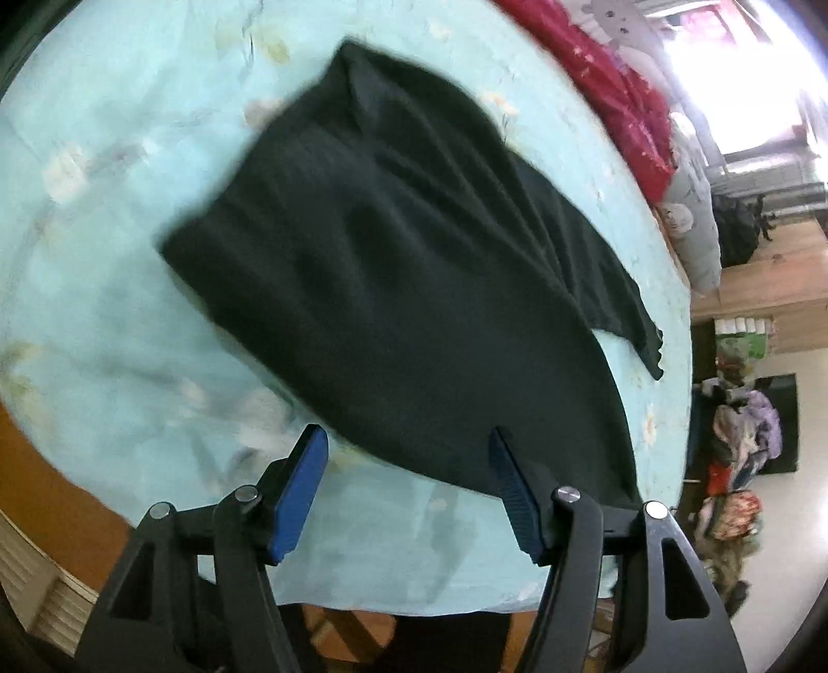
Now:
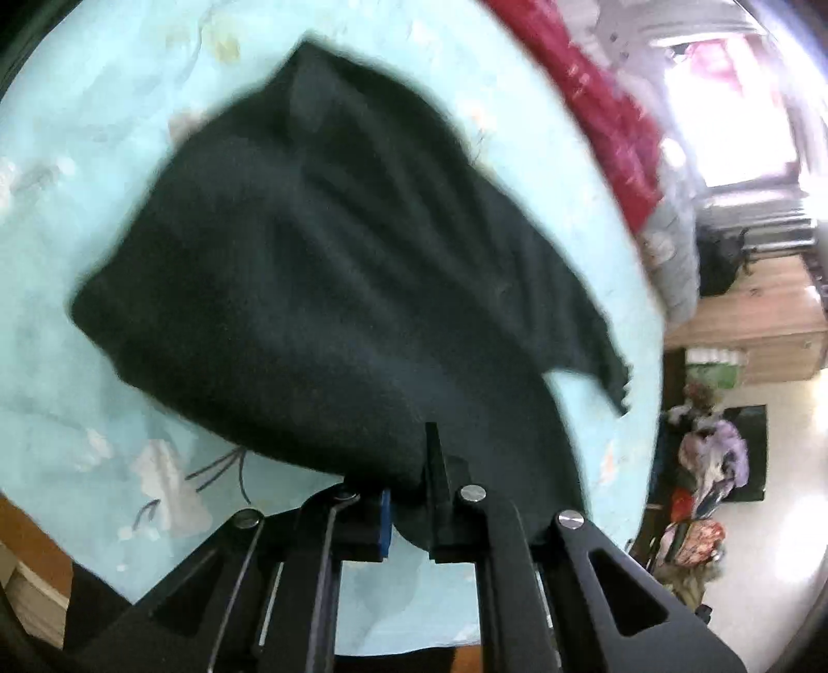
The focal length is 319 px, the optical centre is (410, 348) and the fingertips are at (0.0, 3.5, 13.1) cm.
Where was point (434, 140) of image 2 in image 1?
[470, 124]
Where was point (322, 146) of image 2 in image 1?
[382, 132]
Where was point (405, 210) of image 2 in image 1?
[459, 187]
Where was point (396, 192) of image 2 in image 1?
[450, 170]
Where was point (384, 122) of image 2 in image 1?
[426, 109]
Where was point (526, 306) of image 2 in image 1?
[564, 268]
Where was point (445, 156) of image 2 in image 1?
[481, 138]
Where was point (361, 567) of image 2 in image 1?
[442, 510]
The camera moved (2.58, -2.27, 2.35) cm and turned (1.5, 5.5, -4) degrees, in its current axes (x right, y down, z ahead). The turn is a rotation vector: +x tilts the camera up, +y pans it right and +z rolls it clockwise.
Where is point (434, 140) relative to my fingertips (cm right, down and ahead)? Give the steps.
Match in image 1: (470, 124)
Lens distortion: too large to triangulate
Depth by eye ≈ 19.5 cm
Right of the camera ≈ 1.8 cm
Down from the camera ≈ -15.1 cm
Offset = (right, down, depth) - fingertips = (1.8, -15.1, 19.5) - (0.0, 3.5, 13.1) = (1.8, -18.6, 6.4) cm
If I closed now, would that point be between the fingertips? no
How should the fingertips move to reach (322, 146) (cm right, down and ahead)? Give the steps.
Match in image 1: (382, 132)
Lens distortion: too large to triangulate
Depth by eye ≈ 14.5 cm
Right of the camera ≈ -4.8 cm
Down from the camera ≈ -11.1 cm
Offset = (right, down, depth) - fingertips = (-4.8, -11.1, 14.5) - (0.0, 3.5, 13.1) = (-4.8, -14.6, 1.4) cm
If I closed now, would that point be between the fingertips? no
